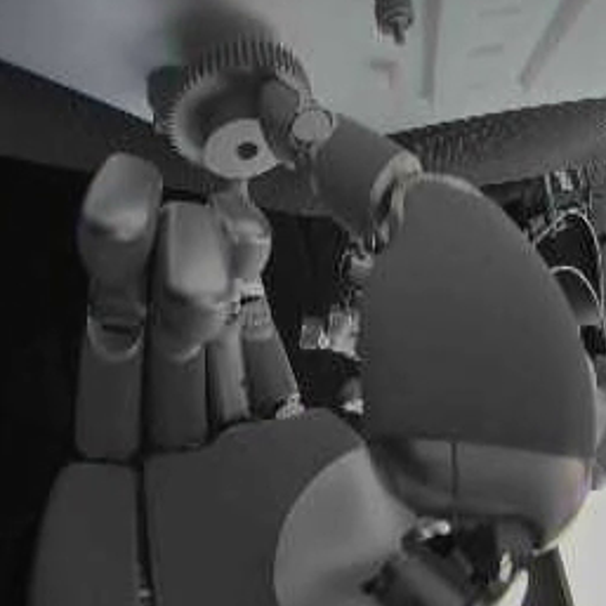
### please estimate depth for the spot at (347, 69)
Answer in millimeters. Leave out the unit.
144

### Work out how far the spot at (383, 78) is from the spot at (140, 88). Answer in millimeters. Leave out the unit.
131

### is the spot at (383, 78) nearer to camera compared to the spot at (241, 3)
No.

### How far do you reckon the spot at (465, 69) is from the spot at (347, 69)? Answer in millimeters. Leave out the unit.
66

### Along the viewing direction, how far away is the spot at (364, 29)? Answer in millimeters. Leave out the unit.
113

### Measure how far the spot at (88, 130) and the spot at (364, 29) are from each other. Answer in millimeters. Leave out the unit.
176

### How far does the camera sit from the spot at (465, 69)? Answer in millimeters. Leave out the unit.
138

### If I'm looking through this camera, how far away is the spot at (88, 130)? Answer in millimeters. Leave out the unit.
165

